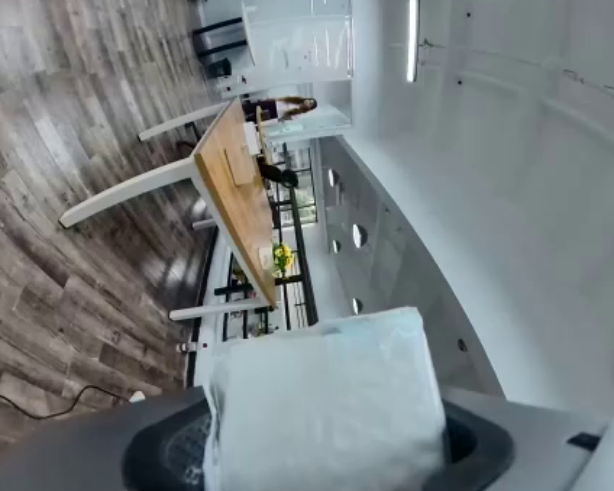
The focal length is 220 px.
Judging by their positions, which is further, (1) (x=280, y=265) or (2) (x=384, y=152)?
(2) (x=384, y=152)

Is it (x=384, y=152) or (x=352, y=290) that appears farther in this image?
(x=352, y=290)

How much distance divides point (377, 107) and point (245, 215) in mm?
4048

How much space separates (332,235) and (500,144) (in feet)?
18.631

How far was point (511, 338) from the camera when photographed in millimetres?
1187

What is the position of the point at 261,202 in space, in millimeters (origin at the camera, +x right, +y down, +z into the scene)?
(-317, -305, 1523)

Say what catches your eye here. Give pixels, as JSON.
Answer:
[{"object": "packet", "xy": [316, 381]}]

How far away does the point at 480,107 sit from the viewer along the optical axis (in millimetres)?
2266

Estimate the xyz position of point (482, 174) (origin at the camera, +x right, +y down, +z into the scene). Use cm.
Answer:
(239.2, -106.0, 246.9)

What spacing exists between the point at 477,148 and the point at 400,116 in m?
1.860

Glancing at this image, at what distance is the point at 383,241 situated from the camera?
242.82 inches

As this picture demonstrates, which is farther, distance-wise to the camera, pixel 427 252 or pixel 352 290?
pixel 352 290

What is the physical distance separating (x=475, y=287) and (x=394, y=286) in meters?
4.527

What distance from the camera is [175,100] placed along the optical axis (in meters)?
1.859

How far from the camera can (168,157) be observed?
1.678 m

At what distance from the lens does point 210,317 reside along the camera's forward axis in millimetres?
1642

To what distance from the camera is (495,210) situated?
2136 mm

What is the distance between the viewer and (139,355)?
93.0cm
